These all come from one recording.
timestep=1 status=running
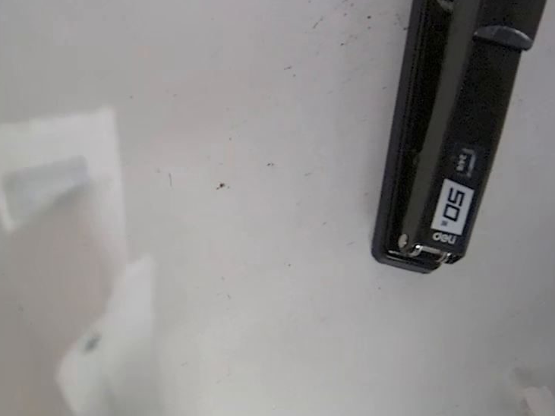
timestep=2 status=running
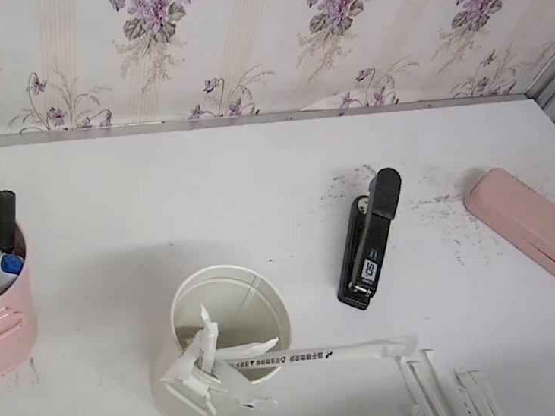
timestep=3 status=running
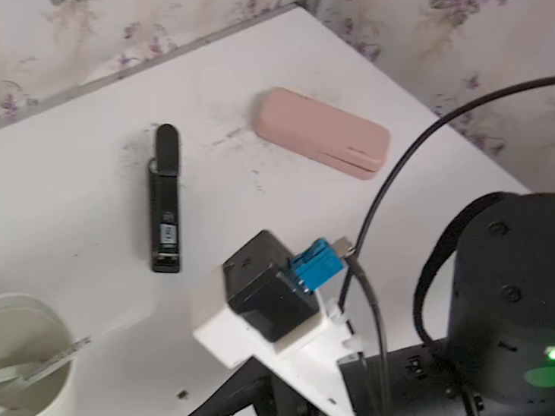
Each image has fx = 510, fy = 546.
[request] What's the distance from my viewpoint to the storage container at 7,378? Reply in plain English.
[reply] It's roughly 33.7 centimetres from the lens.
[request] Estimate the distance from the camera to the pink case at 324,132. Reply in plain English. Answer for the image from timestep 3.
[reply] The camera is 68.0 centimetres from the pink case at 324,132.
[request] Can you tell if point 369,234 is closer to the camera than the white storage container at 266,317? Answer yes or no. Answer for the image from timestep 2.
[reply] no
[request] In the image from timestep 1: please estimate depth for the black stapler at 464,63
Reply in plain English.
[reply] Approximately 24.4 centimetres.
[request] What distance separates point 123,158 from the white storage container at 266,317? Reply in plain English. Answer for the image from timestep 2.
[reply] Just about 28.4 centimetres.
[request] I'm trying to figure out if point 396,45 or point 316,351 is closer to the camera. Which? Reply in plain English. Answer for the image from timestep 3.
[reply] Pretty sure it's point 316,351.
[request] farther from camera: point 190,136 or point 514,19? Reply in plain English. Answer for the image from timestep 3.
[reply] Point 514,19.
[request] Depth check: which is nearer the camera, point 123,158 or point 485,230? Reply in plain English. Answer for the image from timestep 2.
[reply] That's point 123,158.
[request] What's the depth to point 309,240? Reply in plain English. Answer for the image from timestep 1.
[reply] It's about 26.0 centimetres away.
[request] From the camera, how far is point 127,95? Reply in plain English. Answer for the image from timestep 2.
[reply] Roughly 62.9 centimetres from the viewpoint.
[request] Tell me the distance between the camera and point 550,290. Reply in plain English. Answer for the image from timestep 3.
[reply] Somewhere near 20.2 centimetres.
